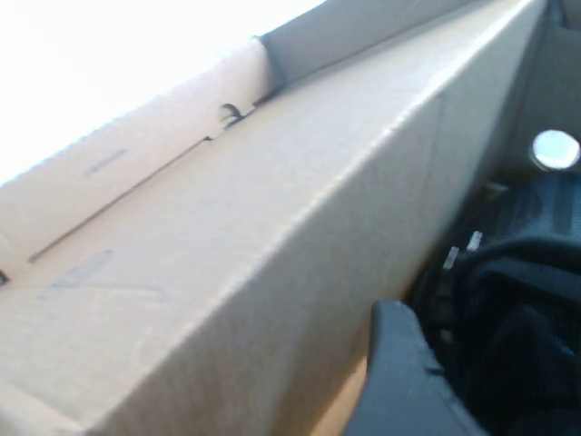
Between the surface at (515, 214) and the surface at (281, 381), the one lying at greater depth is the surface at (515, 214).
Subtracting the depth of the surface at (37, 146) from that of the surface at (317, 42) gives 74 mm.
The actual distance between the surface at (363, 60) and the surface at (362, 401) is close to 260 mm.
Between the surface at (362, 401) and the surface at (363, 60), the lens is nearest to the surface at (362, 401).
